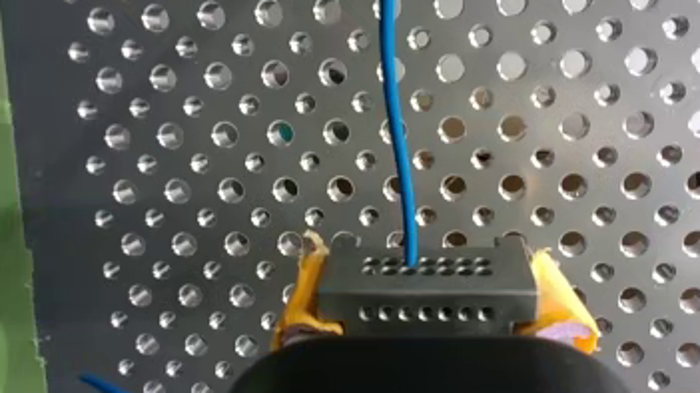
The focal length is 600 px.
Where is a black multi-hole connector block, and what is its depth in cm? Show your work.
Location: (465, 294)
Endpoints: (319, 289), (535, 286)
Span in pixels = sqrt((535 - 319)^2 + (289 - 286)^2) = 216 px
True span: about 4.1 cm
Depth = focal length * true span / span in pixels = 600 * 4.1 / 216 = 11.4 cm
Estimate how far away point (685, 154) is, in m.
0.196
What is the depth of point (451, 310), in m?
0.114
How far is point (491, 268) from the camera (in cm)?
11.9
